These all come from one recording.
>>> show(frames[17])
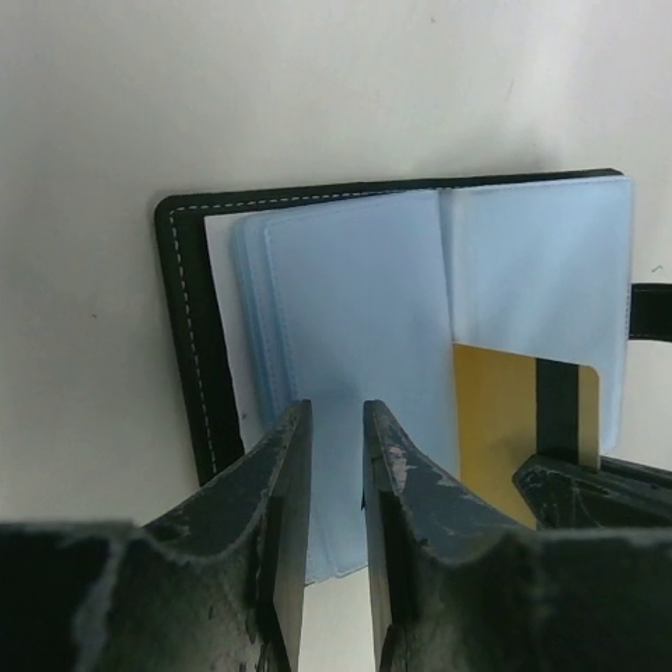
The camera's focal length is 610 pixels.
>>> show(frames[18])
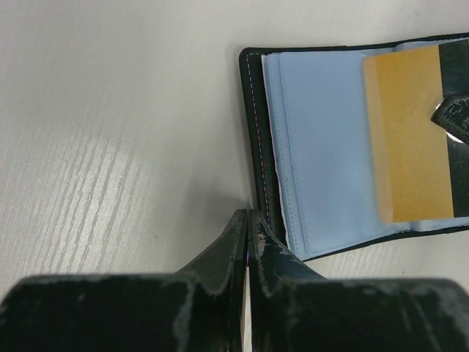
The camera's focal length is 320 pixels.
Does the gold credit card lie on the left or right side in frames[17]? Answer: right
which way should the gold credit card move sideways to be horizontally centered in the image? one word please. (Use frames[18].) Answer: left
